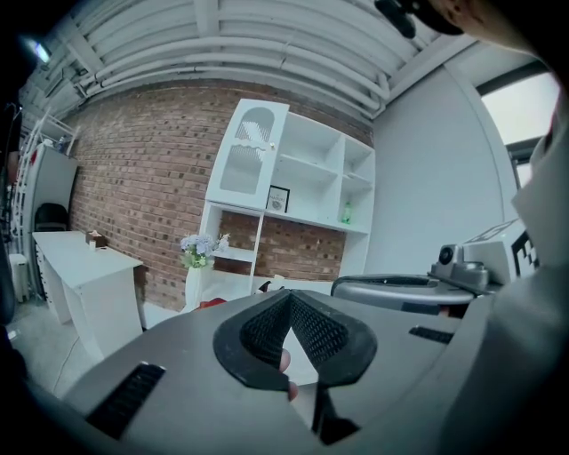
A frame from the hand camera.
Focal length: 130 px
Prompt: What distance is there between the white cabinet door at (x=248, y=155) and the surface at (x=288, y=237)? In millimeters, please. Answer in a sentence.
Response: A straight line from the white cabinet door at (x=248, y=155) to the surface at (x=288, y=237) would be 620 mm long.

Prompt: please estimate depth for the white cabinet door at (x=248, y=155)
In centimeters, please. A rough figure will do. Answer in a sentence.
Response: The distance between the lens and the white cabinet door at (x=248, y=155) is 62 cm.

